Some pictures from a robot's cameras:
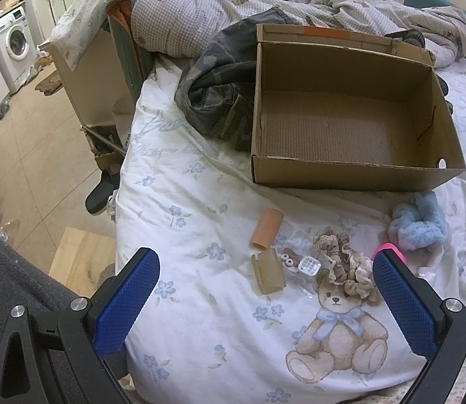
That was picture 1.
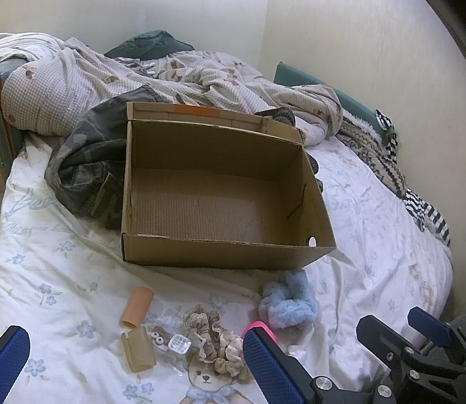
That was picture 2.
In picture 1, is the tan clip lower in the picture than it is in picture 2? no
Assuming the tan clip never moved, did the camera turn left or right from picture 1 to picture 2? right
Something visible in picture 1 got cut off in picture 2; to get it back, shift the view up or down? down
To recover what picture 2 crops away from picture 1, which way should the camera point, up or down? down
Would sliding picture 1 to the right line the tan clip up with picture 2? no
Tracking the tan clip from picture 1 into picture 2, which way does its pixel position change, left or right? left
